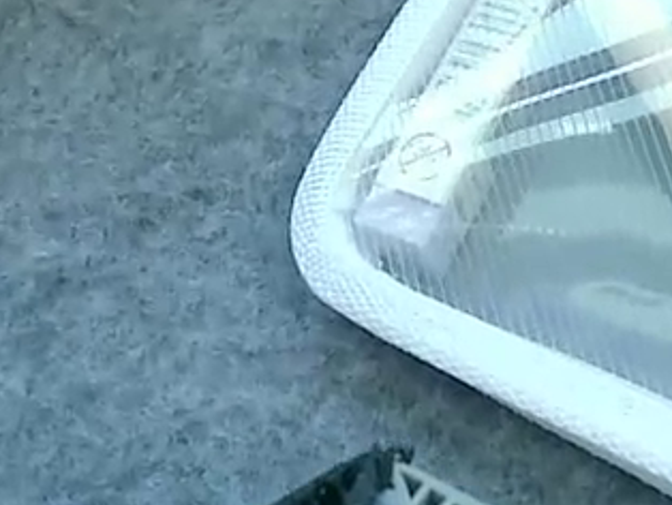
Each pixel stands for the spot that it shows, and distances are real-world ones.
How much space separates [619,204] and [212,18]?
110mm

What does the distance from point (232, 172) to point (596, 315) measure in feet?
0.284

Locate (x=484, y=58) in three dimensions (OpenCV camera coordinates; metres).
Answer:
(0.031, -0.040, 0.202)

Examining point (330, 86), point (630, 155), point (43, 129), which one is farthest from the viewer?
point (43, 129)

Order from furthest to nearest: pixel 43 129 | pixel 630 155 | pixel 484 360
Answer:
pixel 43 129 → pixel 630 155 → pixel 484 360

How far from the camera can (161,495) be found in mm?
186

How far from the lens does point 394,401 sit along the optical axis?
0.178 m

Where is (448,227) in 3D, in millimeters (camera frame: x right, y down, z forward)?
(22, -5, 188)

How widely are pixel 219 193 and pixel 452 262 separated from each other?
57mm

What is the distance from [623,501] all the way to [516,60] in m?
0.092

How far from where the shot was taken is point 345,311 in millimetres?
174

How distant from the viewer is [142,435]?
19.3 cm

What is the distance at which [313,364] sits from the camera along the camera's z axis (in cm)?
18.7

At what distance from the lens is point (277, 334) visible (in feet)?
0.633

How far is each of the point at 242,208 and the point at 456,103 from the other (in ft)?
0.165

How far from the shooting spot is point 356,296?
0.172m

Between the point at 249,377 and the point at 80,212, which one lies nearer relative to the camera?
the point at 249,377

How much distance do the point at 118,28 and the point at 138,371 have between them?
0.092m

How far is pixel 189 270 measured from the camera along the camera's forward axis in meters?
0.207

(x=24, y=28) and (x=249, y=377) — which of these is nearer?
(x=249, y=377)

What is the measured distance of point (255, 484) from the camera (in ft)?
0.590

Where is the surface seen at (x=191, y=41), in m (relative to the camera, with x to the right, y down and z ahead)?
(-0.034, -0.049, 0.236)

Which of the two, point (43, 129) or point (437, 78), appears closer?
point (437, 78)
